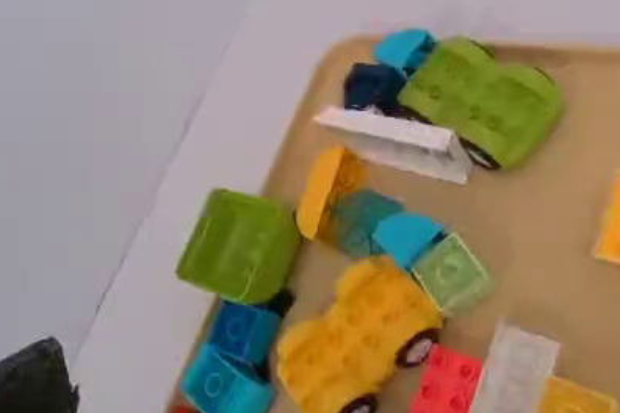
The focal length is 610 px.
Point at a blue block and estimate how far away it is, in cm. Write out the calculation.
Location: (241, 333)
Endpoints: (233, 357), (252, 307)
Span in the image = √((252 − 233)² + (357 − 307)²) = 53 px
Real span ≈ 3.2 cm
Depth = focal length × real span ÷ span in the image = 610 × 3.2 ÷ 53 = 36.8 cm
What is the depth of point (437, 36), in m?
0.435
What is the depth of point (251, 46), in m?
0.535
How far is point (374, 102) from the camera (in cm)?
39.6
